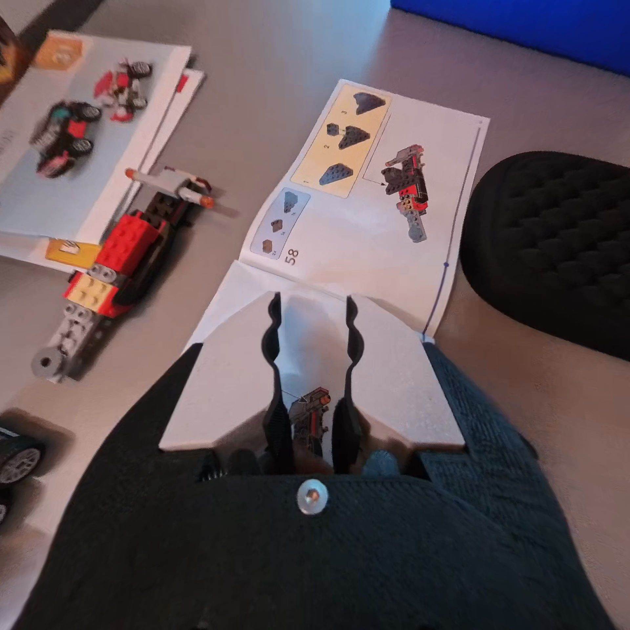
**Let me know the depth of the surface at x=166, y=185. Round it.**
16 centimeters

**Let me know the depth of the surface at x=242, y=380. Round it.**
8 centimeters

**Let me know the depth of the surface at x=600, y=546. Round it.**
12 centimeters

